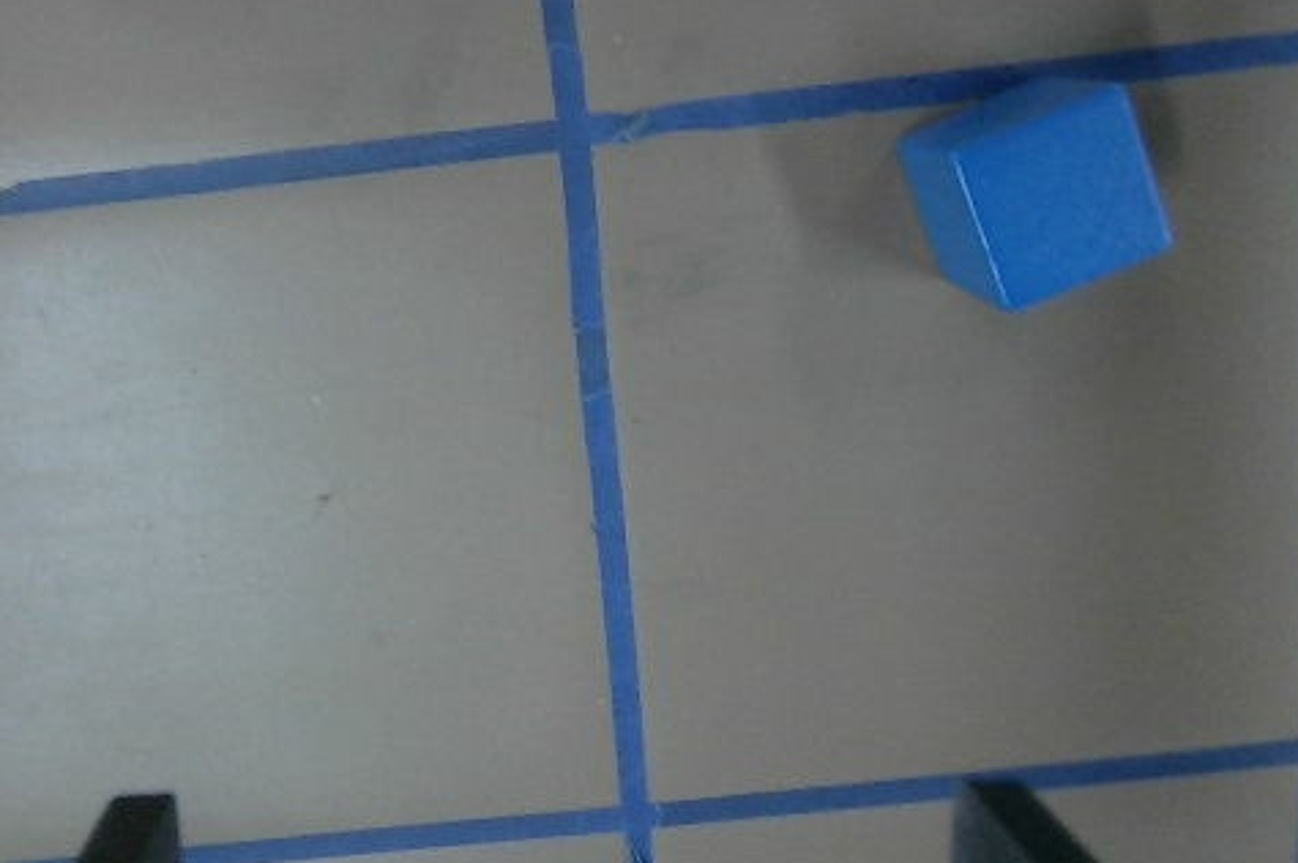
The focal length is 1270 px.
Jaw opening for the blue block at (1039, 200)? (Unit: millimetres) Digits only.
=> 63
